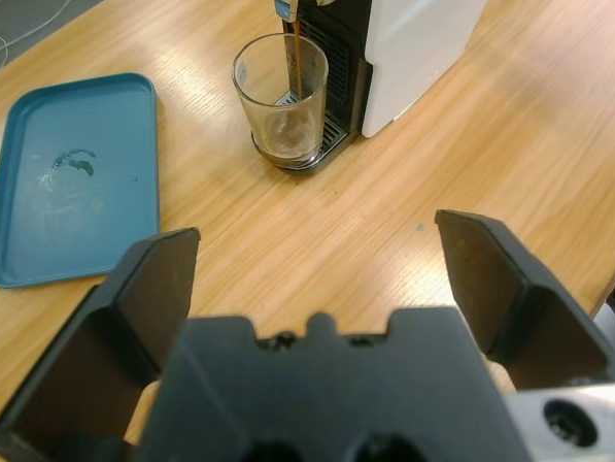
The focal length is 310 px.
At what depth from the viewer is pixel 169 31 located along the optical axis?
1.344ft

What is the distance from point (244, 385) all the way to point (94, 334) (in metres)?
0.045

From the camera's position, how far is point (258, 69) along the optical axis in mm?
276

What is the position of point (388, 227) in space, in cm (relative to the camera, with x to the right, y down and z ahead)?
(8.2, -0.3, 30.6)

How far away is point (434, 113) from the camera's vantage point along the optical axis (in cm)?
35.5

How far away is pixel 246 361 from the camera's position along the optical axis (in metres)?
0.049

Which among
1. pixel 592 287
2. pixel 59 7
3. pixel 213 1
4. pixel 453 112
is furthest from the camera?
pixel 59 7

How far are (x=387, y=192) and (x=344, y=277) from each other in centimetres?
10.3

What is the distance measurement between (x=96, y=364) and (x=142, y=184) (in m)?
0.299

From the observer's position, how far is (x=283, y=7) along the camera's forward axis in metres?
0.209

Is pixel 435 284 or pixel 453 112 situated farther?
pixel 453 112

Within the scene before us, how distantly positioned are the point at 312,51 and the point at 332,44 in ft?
0.054

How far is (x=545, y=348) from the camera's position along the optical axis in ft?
0.221

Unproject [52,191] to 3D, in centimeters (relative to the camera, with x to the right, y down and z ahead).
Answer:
(-26.8, -4.1, 32.8)

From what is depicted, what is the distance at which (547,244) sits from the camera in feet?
0.965

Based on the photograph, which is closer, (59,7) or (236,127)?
(236,127)

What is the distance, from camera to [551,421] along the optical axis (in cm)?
4.4

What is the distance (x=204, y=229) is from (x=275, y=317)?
0.114 metres

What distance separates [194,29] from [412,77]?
28.9 cm

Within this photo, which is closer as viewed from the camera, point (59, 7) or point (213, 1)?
point (213, 1)

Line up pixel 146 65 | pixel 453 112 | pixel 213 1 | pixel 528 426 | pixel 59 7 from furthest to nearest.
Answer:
pixel 59 7 → pixel 213 1 → pixel 146 65 → pixel 453 112 → pixel 528 426

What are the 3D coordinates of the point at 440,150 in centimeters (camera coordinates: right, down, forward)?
(14.6, -8.8, 33.8)

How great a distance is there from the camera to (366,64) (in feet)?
0.818
